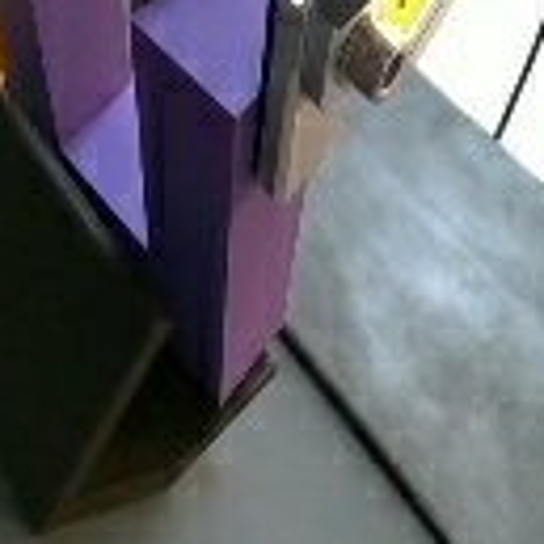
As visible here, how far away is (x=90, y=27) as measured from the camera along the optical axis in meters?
0.183

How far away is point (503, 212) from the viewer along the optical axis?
0.439 m

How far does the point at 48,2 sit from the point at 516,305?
0.321 meters

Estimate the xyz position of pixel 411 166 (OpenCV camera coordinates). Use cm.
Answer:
(8.9, -5.2, 44.4)

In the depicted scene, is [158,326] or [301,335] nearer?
[158,326]

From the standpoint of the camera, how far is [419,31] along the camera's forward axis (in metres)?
0.571

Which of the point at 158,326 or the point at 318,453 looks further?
the point at 318,453

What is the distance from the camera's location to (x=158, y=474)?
0.612 ft

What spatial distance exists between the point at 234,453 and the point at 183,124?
0.433 feet

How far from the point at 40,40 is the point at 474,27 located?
1.650ft

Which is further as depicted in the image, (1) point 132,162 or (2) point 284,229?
(1) point 132,162

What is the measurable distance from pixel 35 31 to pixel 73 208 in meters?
0.045

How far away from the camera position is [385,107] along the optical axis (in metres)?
0.467

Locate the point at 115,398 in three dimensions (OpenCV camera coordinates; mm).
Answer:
(-34, 21, 141)

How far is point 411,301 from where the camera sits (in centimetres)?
39.6

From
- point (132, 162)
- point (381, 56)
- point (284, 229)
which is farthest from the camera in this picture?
point (132, 162)

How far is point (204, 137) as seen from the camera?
13.3 cm

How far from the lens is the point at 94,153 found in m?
0.195

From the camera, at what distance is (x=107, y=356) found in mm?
142

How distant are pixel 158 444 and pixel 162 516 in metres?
0.015

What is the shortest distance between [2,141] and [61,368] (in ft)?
0.154

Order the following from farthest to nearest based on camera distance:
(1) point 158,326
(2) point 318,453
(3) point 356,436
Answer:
1. (3) point 356,436
2. (2) point 318,453
3. (1) point 158,326

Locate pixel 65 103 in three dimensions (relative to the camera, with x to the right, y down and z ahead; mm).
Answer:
(-61, -37, 187)
